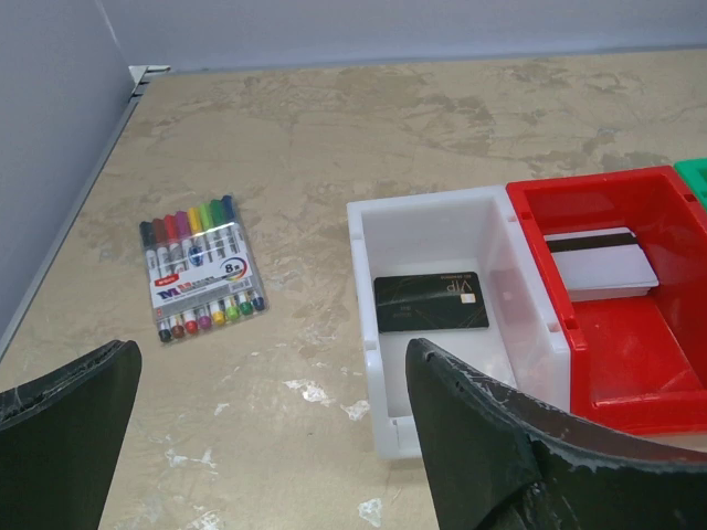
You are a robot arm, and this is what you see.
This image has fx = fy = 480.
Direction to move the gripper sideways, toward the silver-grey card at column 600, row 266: right.
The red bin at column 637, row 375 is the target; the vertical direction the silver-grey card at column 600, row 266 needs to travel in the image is down.
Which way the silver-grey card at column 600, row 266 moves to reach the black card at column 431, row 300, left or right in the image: left.
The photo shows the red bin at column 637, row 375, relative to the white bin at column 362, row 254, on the right.
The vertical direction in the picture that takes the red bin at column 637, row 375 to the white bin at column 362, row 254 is up.
